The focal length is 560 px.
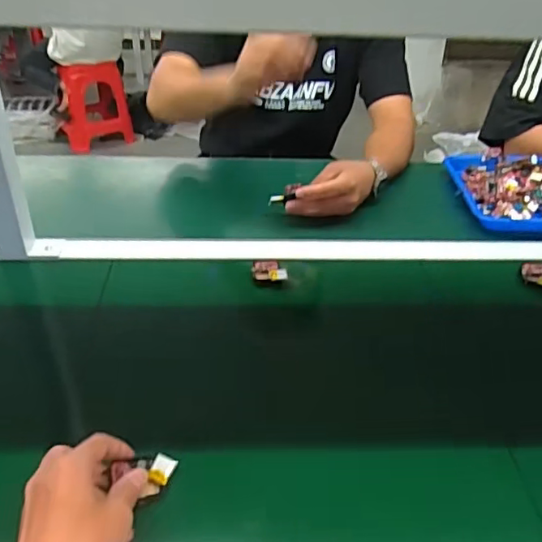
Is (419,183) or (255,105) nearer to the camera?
(419,183)

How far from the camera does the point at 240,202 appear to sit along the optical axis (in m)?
0.955

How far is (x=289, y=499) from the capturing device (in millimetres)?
624

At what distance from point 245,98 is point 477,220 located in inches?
15.00

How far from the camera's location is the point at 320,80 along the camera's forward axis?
1.089 meters

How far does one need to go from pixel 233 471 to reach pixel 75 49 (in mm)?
2402

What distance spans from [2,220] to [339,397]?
463 mm

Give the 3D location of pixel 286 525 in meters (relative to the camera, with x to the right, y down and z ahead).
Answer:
(0.017, 0.280, 0.613)

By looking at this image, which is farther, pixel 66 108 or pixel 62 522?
pixel 66 108

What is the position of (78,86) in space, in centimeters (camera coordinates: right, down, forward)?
(-89.1, -85.4, 257.9)

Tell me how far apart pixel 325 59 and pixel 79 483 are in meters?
0.916

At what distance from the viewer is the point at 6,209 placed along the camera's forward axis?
2.233ft

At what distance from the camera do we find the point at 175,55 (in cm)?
99.1

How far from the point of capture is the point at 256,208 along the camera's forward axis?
93.2 centimetres

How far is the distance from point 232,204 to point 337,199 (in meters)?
0.229

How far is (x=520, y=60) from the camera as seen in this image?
3.733ft

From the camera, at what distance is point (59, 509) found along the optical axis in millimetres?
357

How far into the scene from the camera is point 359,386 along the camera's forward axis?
2.166 feet

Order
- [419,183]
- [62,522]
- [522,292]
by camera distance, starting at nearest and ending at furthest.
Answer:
[62,522] < [522,292] < [419,183]

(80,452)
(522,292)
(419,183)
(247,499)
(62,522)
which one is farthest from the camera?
(419,183)

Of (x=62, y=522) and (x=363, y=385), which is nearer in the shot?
(x=62, y=522)

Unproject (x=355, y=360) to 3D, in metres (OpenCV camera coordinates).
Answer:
(0.102, 0.108, 0.669)

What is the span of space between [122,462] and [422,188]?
2.140 ft
